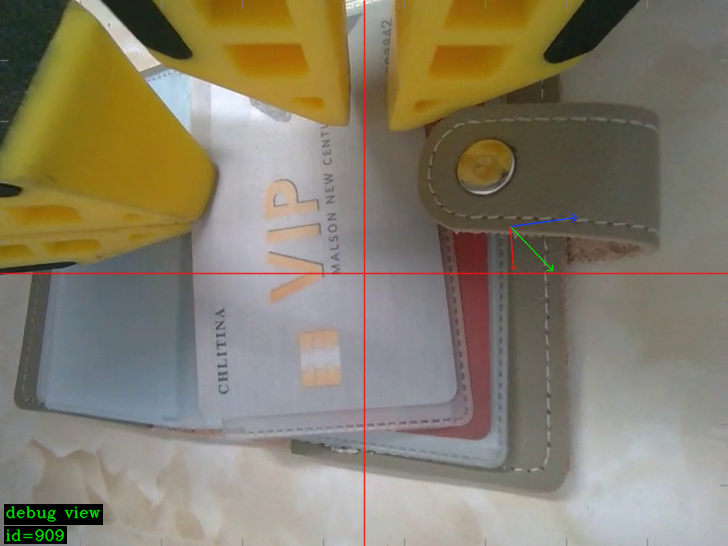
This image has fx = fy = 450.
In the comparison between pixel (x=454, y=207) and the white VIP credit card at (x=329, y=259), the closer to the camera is pixel (x=454, y=207).
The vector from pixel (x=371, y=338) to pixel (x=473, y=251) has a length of 0.027 metres.
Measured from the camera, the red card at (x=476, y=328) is 0.088 metres away.
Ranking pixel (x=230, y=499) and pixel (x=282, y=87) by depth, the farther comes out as pixel (x=230, y=499).
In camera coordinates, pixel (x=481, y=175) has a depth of 0.073 metres.
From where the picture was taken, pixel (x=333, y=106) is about 0.080 metres away.
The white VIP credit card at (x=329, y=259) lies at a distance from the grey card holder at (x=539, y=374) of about 0.048 metres.
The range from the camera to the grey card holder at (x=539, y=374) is 0.087 metres.
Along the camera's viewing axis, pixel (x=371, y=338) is 0.091 metres out.
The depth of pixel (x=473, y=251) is 0.089 metres.
